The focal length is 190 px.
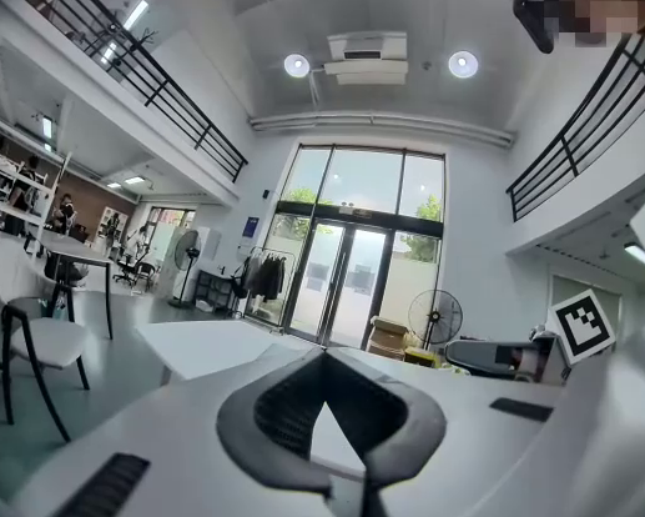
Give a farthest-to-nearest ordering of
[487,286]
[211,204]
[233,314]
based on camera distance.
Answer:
[211,204]
[233,314]
[487,286]

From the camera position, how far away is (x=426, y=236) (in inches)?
127.80

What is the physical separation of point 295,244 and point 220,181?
208.3 cm

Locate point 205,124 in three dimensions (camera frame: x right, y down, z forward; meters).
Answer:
(-2.376, -2.723, 2.984)

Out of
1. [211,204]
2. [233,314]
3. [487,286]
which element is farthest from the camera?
[211,204]

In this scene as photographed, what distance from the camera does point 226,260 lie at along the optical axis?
3785 millimetres

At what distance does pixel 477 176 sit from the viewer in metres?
2.94

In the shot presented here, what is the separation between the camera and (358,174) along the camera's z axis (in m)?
3.88

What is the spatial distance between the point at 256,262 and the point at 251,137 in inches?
136.62

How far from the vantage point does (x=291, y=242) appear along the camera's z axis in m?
3.89

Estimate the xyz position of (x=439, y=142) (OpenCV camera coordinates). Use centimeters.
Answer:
(250.9, -247.7, 329.0)

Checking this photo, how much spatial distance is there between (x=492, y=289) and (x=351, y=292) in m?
2.46

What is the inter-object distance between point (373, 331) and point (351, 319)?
25.20 inches

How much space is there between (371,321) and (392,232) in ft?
5.45

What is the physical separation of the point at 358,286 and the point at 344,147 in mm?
3239

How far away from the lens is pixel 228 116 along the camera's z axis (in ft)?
11.36

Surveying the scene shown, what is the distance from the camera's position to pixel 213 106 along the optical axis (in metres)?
3.01

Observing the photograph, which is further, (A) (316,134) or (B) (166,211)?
(B) (166,211)

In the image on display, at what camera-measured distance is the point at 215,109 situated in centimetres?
306.4

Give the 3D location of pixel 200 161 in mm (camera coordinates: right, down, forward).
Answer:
(-2286, -1813, 2946)

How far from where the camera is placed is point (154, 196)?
4802 mm

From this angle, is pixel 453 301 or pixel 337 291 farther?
pixel 337 291
